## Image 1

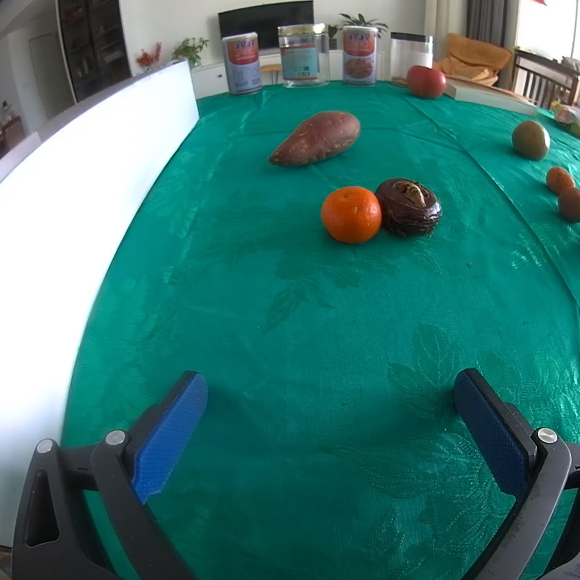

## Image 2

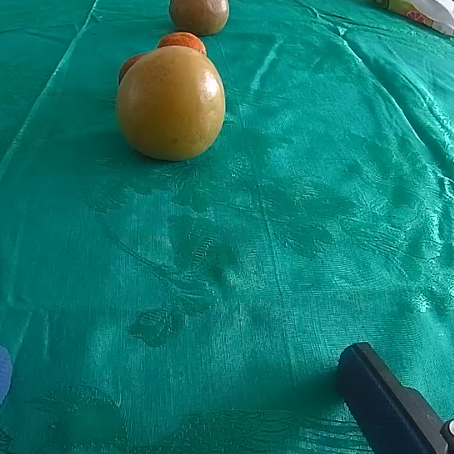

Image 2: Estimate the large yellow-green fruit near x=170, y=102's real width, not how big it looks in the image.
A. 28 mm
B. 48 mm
B. 48 mm

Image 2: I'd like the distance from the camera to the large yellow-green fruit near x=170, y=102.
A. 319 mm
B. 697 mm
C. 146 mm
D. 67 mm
C. 146 mm

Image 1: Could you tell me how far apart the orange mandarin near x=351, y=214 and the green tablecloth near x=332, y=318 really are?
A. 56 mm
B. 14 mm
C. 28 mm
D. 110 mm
A. 56 mm

